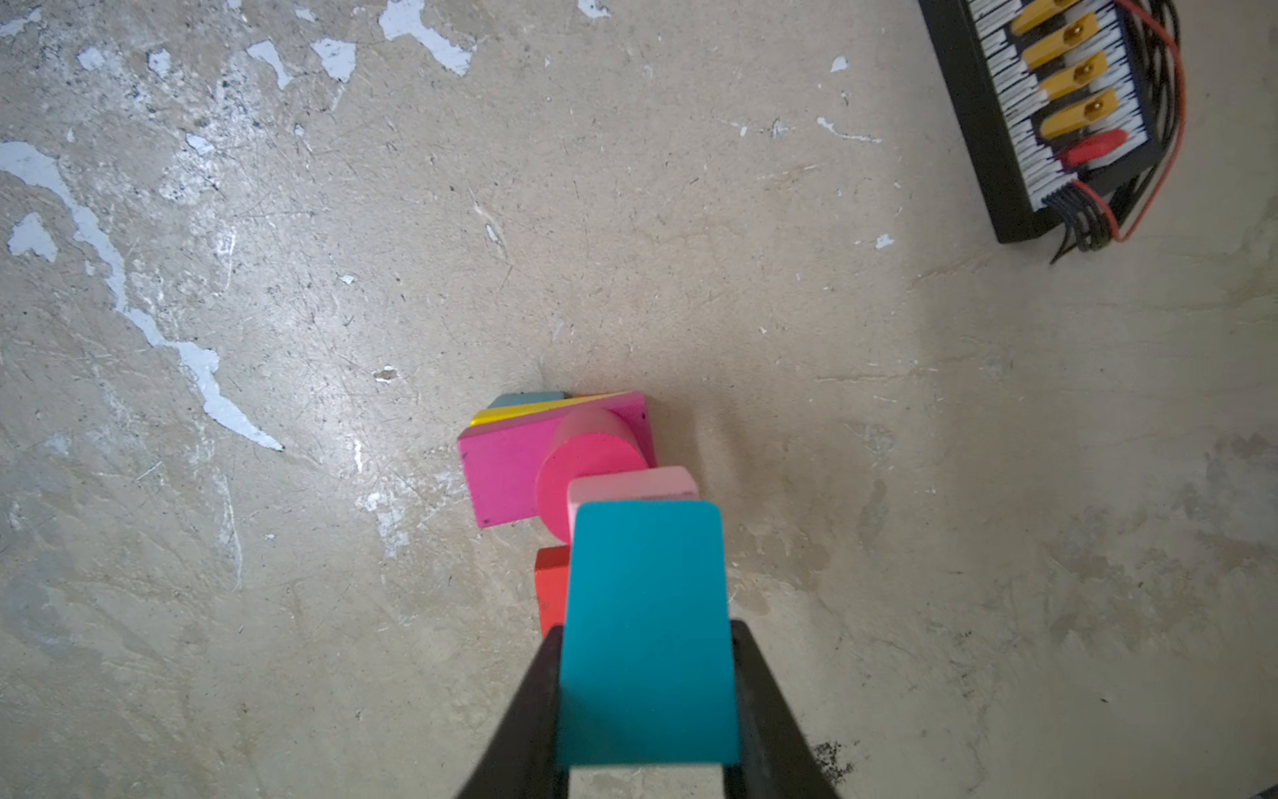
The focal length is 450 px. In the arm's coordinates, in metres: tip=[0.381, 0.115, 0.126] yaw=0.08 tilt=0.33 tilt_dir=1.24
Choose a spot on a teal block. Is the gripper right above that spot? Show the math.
Teal block: at (646, 623)
Going straight down, the gripper lands at: (632, 655)
Offset right in the image ≈ 0.000 m
Offset up in the image ≈ 0.016 m
Image right, in the arm's axes = (cos(yaw), sin(yaw)) = (cos(0.08), sin(0.08)) = (0.997, 0.080)
Image up, in the arm's axes = (-sin(yaw), cos(yaw)) = (-0.080, 0.997)
Move = offset right × image right + offset up × image up = 0.000 × (0.997, 0.080) + 0.016 × (-0.080, 0.997) = (-0.001, 0.016) m
Target = tip + move = (0.381, 0.115) + (-0.001, 0.016) = (0.380, 0.131) m
Length of the move = √((-0.001)² + 0.016²) = 0.016 m
Lined up (within 0.02 m)? 0.016 < 0.02, so yes
